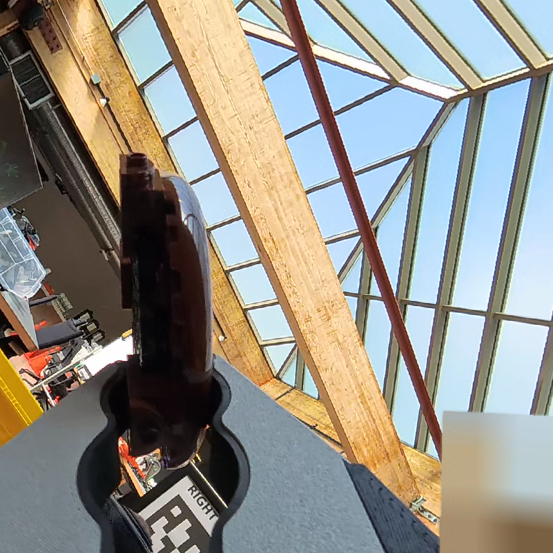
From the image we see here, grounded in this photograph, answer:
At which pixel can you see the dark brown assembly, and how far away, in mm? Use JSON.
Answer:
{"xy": [165, 280], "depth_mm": 114}

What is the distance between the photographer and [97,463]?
89 millimetres

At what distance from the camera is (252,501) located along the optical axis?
0.080 meters

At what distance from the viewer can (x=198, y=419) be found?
118mm

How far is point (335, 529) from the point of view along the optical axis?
0.077 meters

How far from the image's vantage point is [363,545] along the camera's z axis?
0.245 ft

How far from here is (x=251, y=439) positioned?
0.097 metres
